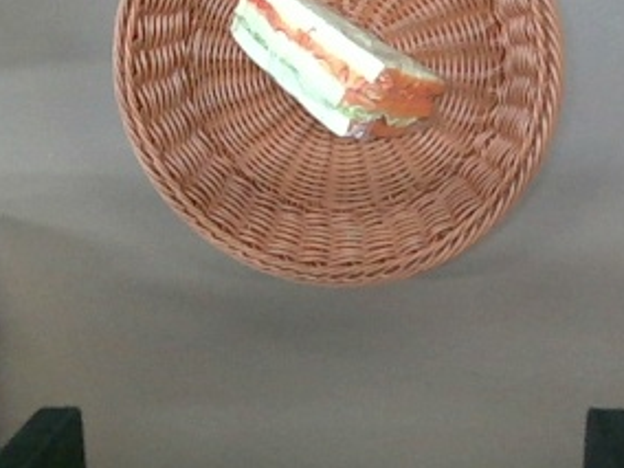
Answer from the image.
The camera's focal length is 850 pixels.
Input: For a two-finger grasp, how wide is the sandwich at (330,58)?
Options: 1 inch | 2 inches
Output: 2 inches
Input: How much distance separates the camera from the basket at (192,163)?
Options: 233 inches | 108 inches | 50 inches | 23 inches
Output: 23 inches
Input: From this vantage point, how far off is the sandwich at (330,58)?
Options: 4 inches | 20 inches | 2 inches | 9 inches
Output: 20 inches
